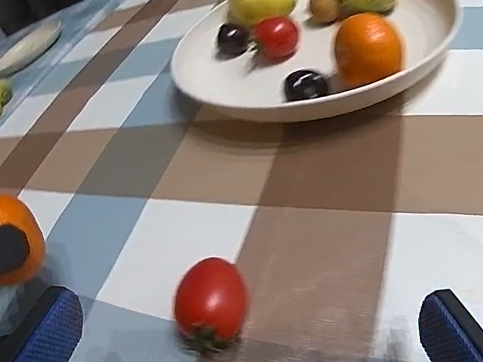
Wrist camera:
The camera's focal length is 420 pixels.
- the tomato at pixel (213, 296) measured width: 2.8 cm.
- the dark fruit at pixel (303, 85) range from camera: 21.7 cm.
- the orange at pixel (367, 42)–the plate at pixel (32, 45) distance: 93.7 cm.
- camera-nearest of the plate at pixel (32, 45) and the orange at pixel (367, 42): The orange.
